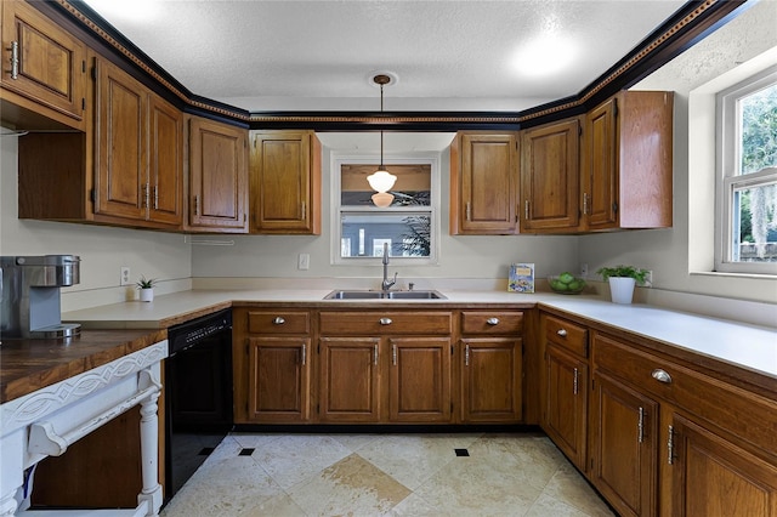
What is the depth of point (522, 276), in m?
2.80
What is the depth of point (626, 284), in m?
2.23
